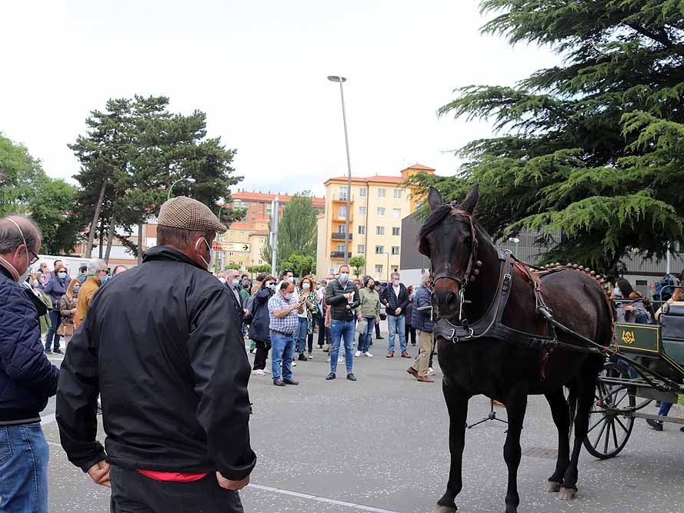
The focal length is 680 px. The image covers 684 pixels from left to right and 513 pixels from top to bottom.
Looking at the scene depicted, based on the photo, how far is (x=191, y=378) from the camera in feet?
8.31

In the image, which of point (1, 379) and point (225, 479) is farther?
point (1, 379)

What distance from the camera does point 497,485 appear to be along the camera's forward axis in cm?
590

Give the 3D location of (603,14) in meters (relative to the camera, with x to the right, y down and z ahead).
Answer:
(6.02, -5.56, 15.63)

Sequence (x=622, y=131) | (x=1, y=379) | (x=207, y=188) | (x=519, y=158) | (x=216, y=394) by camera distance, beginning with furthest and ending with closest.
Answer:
(x=207, y=188)
(x=519, y=158)
(x=622, y=131)
(x=1, y=379)
(x=216, y=394)

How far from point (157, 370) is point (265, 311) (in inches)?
406

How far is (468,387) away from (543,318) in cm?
87

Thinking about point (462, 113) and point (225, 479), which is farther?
point (462, 113)

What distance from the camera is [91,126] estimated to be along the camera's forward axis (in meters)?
52.4

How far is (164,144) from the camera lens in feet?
160

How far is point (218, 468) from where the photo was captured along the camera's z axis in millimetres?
2378

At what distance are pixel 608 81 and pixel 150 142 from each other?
39.1 metres

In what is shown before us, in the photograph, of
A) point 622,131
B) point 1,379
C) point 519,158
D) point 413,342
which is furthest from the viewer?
point 413,342

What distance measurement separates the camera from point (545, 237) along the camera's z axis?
1601 cm

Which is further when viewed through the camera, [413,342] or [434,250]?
[413,342]

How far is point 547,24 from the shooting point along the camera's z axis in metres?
16.3

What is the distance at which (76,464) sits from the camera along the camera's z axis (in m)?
2.71

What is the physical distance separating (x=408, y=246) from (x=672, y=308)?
55026 millimetres

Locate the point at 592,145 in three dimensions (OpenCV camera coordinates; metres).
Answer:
(5.90, -2.61, 15.99)

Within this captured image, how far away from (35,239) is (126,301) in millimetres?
1280

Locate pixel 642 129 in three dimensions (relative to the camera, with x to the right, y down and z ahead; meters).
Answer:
(6.47, -2.74, 14.66)

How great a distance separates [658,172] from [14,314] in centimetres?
1321

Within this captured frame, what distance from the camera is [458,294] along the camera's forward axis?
4.46m
